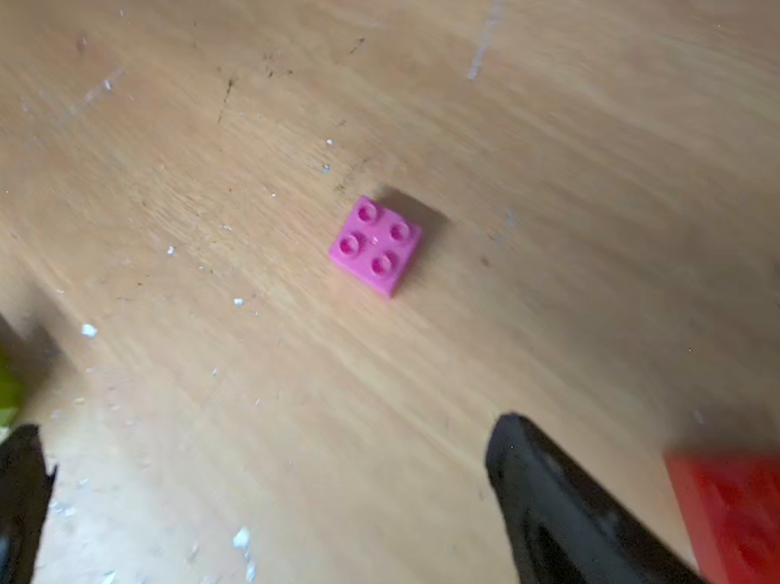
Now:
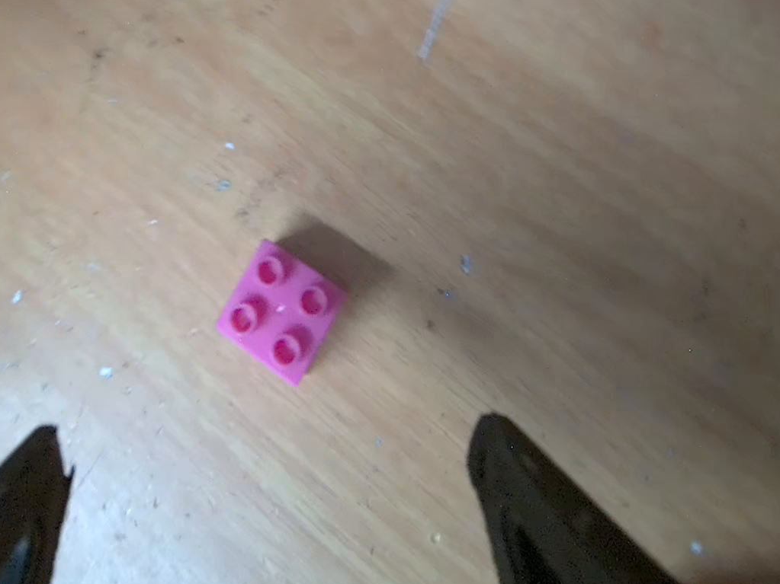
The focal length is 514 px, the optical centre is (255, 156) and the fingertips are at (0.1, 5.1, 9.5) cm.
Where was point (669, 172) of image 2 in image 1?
[658, 151]
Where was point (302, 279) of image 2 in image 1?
[390, 219]
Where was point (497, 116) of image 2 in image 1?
[528, 117]
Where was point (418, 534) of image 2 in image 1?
[481, 412]
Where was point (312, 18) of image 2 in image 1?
[388, 55]
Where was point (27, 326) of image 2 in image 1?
[178, 270]
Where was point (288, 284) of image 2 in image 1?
[380, 223]
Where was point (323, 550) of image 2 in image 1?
[408, 426]
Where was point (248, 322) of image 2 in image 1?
[352, 248]
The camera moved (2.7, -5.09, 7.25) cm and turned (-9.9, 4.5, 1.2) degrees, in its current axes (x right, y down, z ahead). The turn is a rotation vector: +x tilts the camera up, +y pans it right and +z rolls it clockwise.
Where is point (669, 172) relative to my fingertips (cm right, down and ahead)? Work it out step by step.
In image 1: (658, 151)
Lens distortion: small
Corrected for the turn = (658, 151) rotated by (9.9, -4.5, -1.2) degrees = (602, 56)
Shift in y = 56 - 172 = -116 px
Pixels from centre = 56 - 156 = -100 px
Depth = (focal length · move down - pixels from centre · move ahead) / shift = (514 · (-5.09) - (-100) · 7.25) / (-116) = (-2616.26 - (-725)) / (-116) = -1891.26 / (-116) = 16.3 cm
Right of the camera = (x - centre x) · depth / focal length = (669 - 255) · 16.3 / 514 = 13.1 cm
Down from the camera = (y - centre y) · depth / focal length = (172 - 156) · 16.3 / 514 = 0.5 cm
Offset = (right, down, depth) - fingertips = (13.1, 0.5, 16.3) - (0.1, 5.1, 9.5) = (13.0, -4.6, 6.8) cm
Would the fingertips close on that exact spot? no
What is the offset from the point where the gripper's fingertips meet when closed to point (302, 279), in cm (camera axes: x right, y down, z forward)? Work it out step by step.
In image 1: (390, 219)
Lens distortion: small
Corrected for the turn = (390, 219) rotated by (9.9, -4.5, -1.2) degrees = (347, 127)
Shift in y = 127 - 279 = -152 px
Pixels from centre = 127 - 156 = -29 px
Depth = (focal length · move down - pixels from centre · move ahead) / shift = (514 · (-5.09) - (-29) · 7.25) / (-152) = (-2616.26 - (-210.25)) / (-152) = -2406.01 / (-152) = 15.8 cm
Right of the camera ≈ 1.5 cm
Down from the camera ≈ 3.6 cm
Offset = (right, down, depth) - fingertips = (1.5, 3.6, 15.8) - (0.1, 5.1, 9.5) = (1.4, -1.5, 6.3) cm
Would the fingertips close on that exact spot? no
